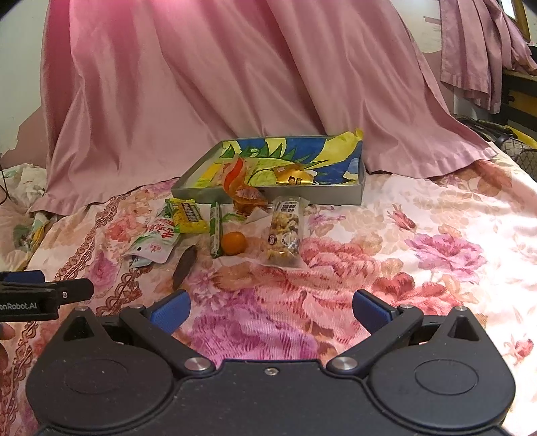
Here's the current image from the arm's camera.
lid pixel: Not found.
gold packet (x, y): (294, 174)
